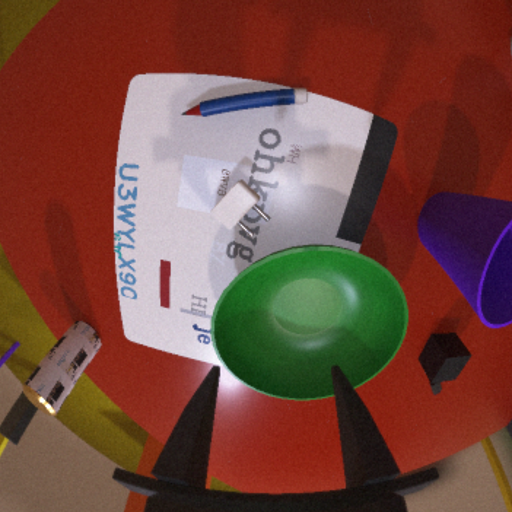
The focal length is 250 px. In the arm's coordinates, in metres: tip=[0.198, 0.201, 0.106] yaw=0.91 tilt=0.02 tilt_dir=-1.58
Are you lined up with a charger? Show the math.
Charger: pixel (238, 206)
Going straight down, the gripper lands at: (277, 281)
Offset right in the picture ≈ -0.031 m
Offset up in the picture ≈ 0.071 m
Picture right, in the arm's axes = (cos(yaw), sin(yaw)) = (cos(0.91), sin(0.91)) = (0.614, 0.790)
Picture up, in the arm's axes = (-sin(yaw), cos(yaw)) = (-0.790, 0.614)
Move = offset right × picture right + offset up × picture up = -0.031 × (0.614, 0.790) + 0.071 × (-0.790, 0.614) = (-0.075, 0.019) m
Goal = tip + move = (0.198, 0.201) + (-0.075, 0.019) = (0.123, 0.220) m
Distance to move = √((-0.075)² + 0.019²) = 0.077 m
Lined up (within 0.02 m)? 0.077 ≥ 0.02, so no
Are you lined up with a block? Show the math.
Block: pixel (444, 358)
Going straight down, the gripper lands at: (277, 281)
Offset right in the picture ≈ 0.194 m
Offset up in the picture ≈ -0.081 m
Picture right, in the arm's axes = (cos(yaw), sin(yaw)) = (cos(0.91), sin(0.91)) = (0.614, 0.790)
Picture up, in the arm's axes = (-sin(yaw), cos(yaw)) = (-0.790, 0.614)
Move = offset right × picture right + offset up × picture up = 0.194 × (0.614, 0.790) + (-0.081) × (-0.790, 0.614) = (0.183, 0.104) m
Goal = tip + move = (0.198, 0.201) + (0.183, 0.104) = (0.381, 0.305) m
Distance to move = √(0.183² + 0.104²) = 0.210 m
Lined up (within 0.02 m)? 0.210 ≥ 0.02, so no
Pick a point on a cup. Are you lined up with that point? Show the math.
Cup: pixel (474, 242)
Going straight down, the gripper lands at: (277, 281)
Offset right in the picture ≈ 0.120 m
Offset up in the picture ≈ 0.073 m
Picture right, in the arm's axes = (cos(yaw), sin(yaw)) = (cos(0.91), sin(0.91)) = (0.614, 0.790)
Picture up, in the arm's axes = (-sin(yaw), cos(yaw)) = (-0.790, 0.614)
Move = offset right × picture right + offset up × picture up = 0.120 × (0.614, 0.790) + 0.073 × (-0.790, 0.614) = (0.016, 0.140) m
Goal = tip + move = (0.198, 0.201) + (0.016, 0.140) = (0.214, 0.341) m
Distance to move = √(0.016² + 0.140²) = 0.141 m
Lined up (within 0.02 m)? 0.141 ≥ 0.02, so no
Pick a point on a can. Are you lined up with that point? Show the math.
Can: pixel (61, 368)
Going straight down, the gripper lands at: (277, 281)
Offset right in the picture ≈ -0.250 m
Offset up in the picture ≈ -0.078 m
Picture right, in the arm's axes = (cos(yaw), sin(yaw)) = (cos(0.91), sin(0.91)) = (0.614, 0.790)
Picture up, in the arm's axes = (-sin(yaw), cos(yaw)) = (-0.790, 0.614)
Move = offset right × picture right + offset up × picture up = -0.250 × (0.614, 0.790) + (-0.078) × (-0.790, 0.614) = (-0.092, -0.245) m
Goal = tip + move = (0.198, 0.201) + (-0.092, -0.245) = (0.106, -0.044) m
Distance to move = √((-0.092)² + (-0.245)²) = 0.262 m
Lined up (within 0.02 m)? 0.262 ≥ 0.02, so no
